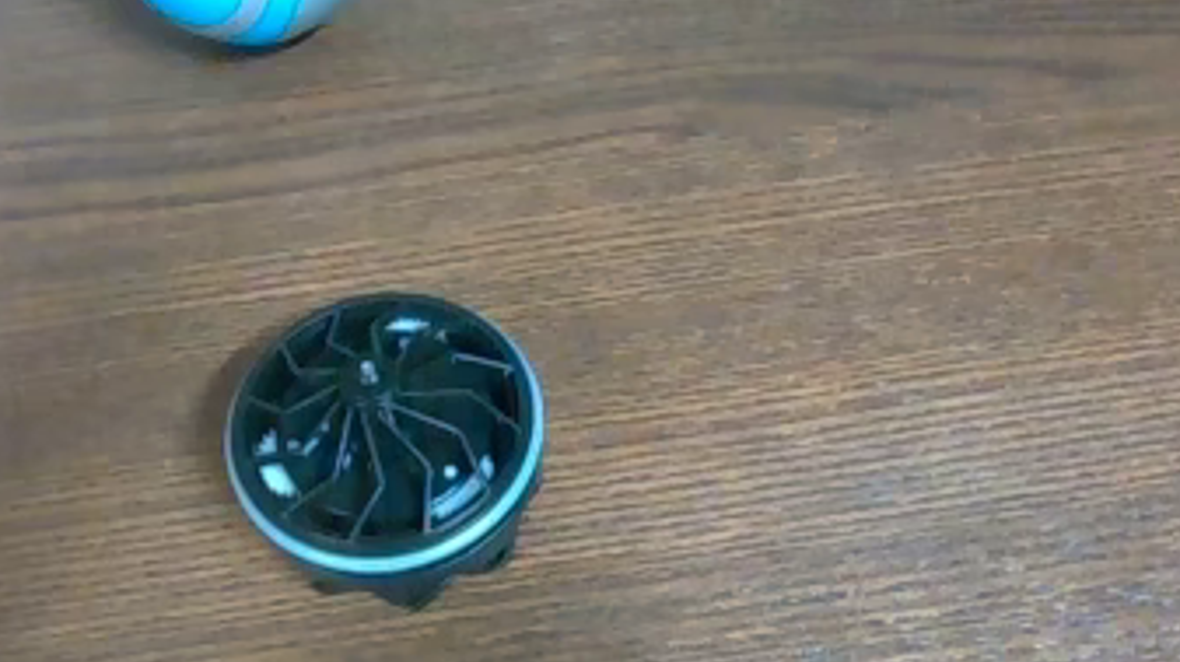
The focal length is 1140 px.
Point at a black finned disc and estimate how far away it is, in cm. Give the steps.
Pixel: (383, 450)
Edges: (230, 427), (541, 451)
Size in the image = √((541 − 230)² + (451 − 427)²) = 312 px
Physical size ≈ 5.2 cm
Depth = focal length × physical size / size in the image = 1140 × 5.2 / 312 = 19.0 cm
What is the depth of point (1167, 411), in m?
0.21
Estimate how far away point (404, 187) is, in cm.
24.2
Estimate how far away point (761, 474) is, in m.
0.21
